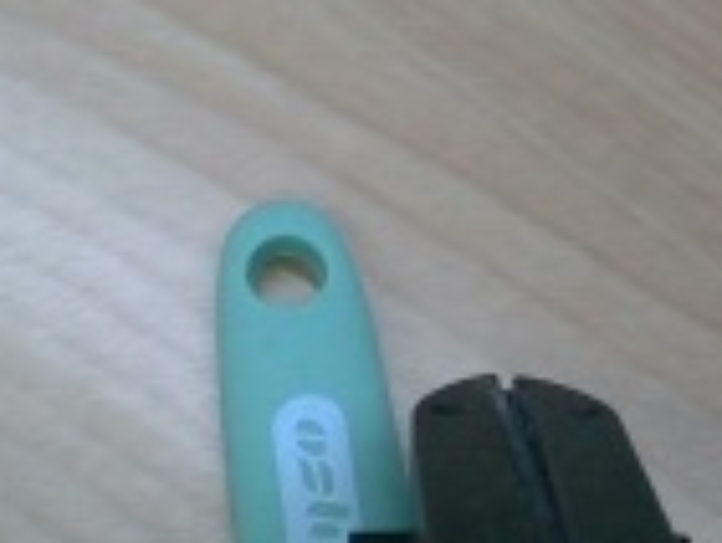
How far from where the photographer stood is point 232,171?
0.127 m

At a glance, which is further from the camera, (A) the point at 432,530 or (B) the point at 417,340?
(B) the point at 417,340

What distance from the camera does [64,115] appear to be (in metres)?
0.128

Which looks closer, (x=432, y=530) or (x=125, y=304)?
(x=432, y=530)

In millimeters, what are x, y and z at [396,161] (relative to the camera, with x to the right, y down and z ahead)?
(4, -12, 128)

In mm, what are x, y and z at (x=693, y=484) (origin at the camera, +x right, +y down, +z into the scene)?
(35, 22, 114)

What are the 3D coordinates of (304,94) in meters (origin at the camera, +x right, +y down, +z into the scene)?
(-0.006, -0.020, 0.130)

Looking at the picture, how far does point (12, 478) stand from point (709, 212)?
0.081 meters

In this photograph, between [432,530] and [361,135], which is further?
[361,135]

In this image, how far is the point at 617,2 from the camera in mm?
137

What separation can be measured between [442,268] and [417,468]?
4.1 centimetres

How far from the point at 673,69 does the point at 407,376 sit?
0.050 metres

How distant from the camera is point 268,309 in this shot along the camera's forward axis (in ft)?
0.384

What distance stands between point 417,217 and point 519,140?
15 millimetres

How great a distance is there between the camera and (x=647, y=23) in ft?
0.445

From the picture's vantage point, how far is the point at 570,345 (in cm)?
12.0

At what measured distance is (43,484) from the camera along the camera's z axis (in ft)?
0.369

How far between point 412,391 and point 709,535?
34 mm

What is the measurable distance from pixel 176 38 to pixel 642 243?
0.191 ft

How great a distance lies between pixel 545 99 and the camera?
0.131m

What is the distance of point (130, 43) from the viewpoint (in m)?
0.132
